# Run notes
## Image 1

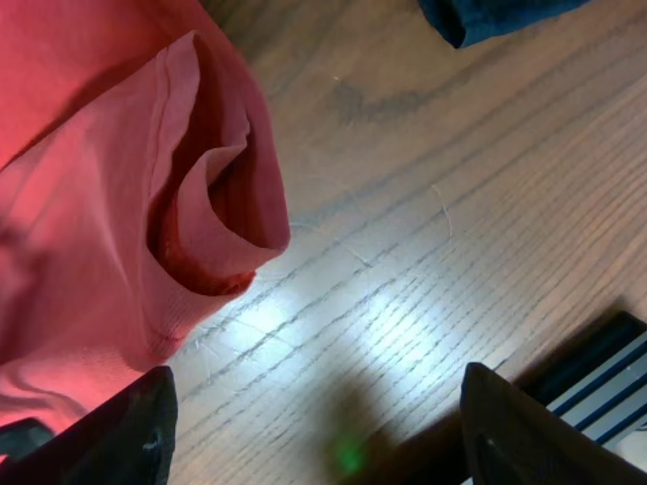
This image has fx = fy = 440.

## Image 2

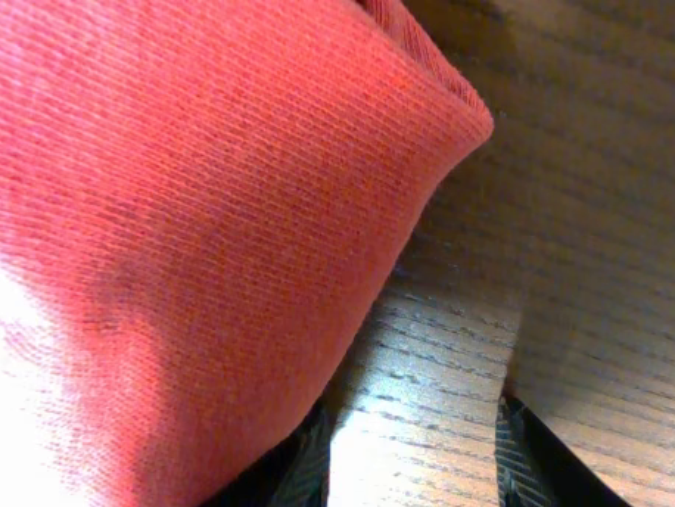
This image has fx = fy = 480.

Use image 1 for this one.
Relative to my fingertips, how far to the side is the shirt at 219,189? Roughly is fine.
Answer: For the shirt at 219,189: 4 centimeters left.
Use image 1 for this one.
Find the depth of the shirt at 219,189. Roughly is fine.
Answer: Around 19 centimeters.
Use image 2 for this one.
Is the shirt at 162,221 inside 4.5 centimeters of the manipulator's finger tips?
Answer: No
